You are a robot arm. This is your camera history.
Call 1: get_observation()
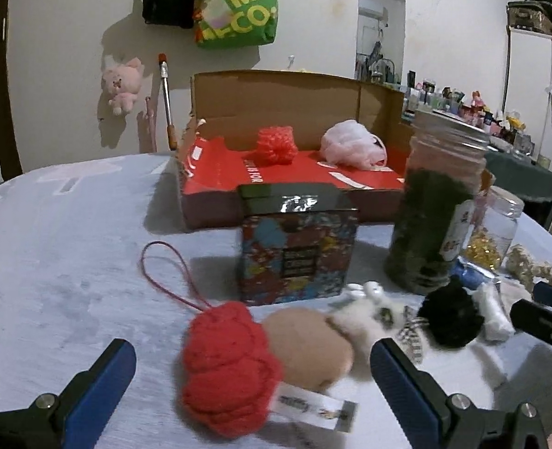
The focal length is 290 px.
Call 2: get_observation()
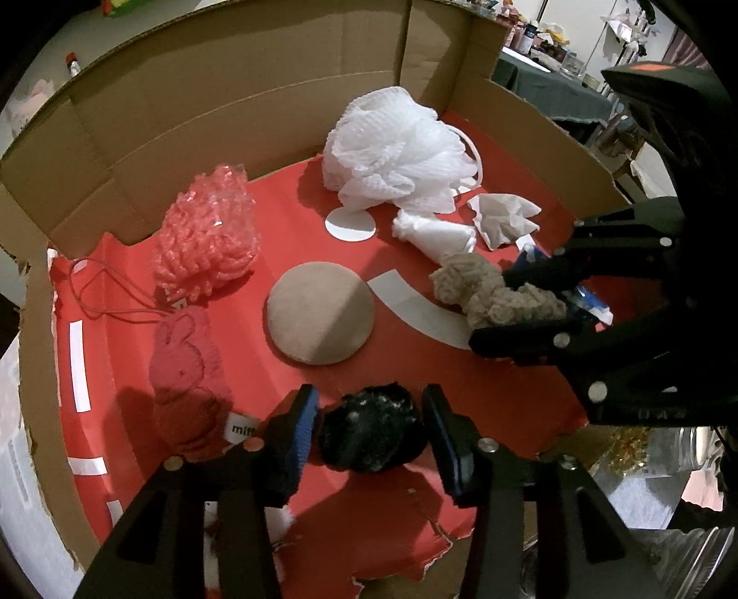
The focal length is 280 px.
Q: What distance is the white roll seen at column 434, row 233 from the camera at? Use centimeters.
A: 14.9 cm.
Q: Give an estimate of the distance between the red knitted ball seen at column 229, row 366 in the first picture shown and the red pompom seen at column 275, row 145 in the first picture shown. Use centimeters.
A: 32.5 cm.
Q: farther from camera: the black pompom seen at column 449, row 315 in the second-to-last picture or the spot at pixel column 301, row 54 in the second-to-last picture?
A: The spot at pixel column 301, row 54 in the second-to-last picture.
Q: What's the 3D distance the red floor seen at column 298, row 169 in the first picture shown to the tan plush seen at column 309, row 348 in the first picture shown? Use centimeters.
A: 29.8 cm.
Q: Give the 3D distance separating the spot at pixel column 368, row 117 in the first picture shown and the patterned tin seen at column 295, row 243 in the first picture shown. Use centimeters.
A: 41.5 cm.
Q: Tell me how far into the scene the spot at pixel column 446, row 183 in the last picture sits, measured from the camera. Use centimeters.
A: 14.5 cm.
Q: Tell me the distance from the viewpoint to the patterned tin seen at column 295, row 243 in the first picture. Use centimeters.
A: 15.8 cm.
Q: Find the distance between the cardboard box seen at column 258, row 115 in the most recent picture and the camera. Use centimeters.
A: 13.7 cm.
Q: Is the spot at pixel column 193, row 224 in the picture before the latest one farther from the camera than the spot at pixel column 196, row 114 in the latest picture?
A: Yes.
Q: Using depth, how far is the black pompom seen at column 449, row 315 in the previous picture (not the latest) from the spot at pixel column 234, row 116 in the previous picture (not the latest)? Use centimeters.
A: 41.3 cm.
